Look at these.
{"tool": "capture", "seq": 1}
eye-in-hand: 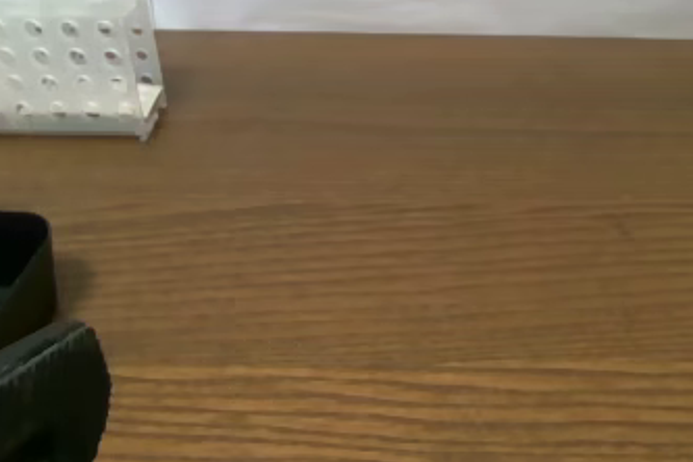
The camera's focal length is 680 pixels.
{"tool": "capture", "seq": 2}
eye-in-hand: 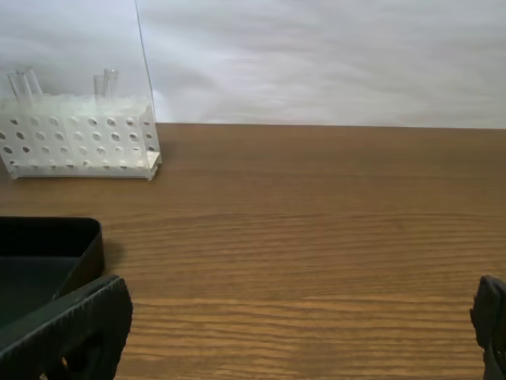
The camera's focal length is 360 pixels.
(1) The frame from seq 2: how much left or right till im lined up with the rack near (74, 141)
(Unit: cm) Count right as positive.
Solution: -28.2
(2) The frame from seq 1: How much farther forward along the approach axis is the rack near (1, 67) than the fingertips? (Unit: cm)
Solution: 32.8
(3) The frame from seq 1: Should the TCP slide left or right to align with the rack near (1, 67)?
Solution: left
